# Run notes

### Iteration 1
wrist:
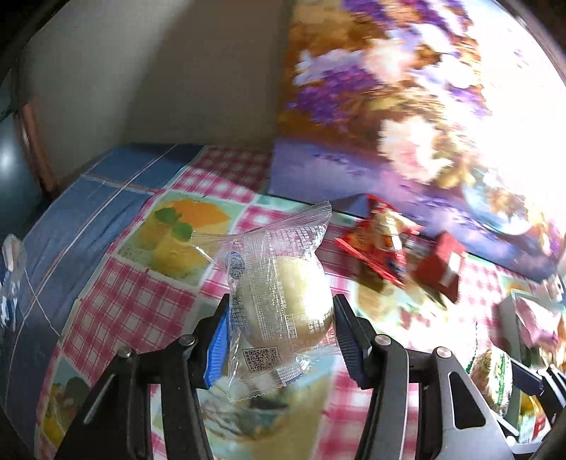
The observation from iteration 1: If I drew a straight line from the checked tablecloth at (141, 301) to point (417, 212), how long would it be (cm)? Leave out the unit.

30.5

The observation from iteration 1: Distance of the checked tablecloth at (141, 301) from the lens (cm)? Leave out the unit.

15.8


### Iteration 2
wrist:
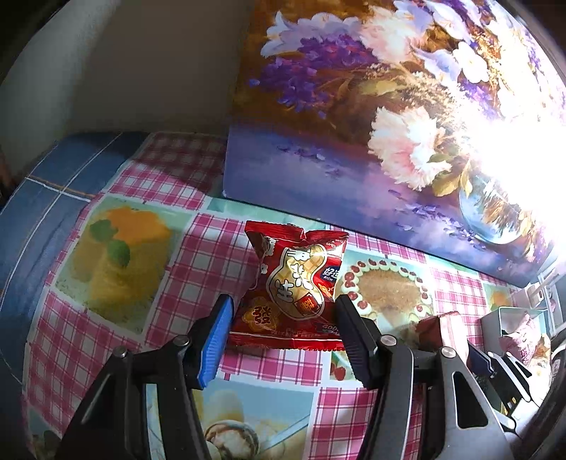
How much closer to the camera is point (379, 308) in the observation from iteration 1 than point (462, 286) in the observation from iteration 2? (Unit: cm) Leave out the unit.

2.7

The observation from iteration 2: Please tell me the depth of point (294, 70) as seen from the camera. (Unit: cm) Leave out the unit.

12.7

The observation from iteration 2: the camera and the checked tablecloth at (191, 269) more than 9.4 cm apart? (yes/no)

yes

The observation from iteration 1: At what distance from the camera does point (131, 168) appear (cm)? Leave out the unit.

30.6

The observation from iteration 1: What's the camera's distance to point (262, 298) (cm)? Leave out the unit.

9.4

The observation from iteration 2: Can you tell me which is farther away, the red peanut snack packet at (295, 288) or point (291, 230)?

point (291, 230)

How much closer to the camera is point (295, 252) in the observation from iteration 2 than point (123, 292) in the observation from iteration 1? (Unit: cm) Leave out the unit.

4.7

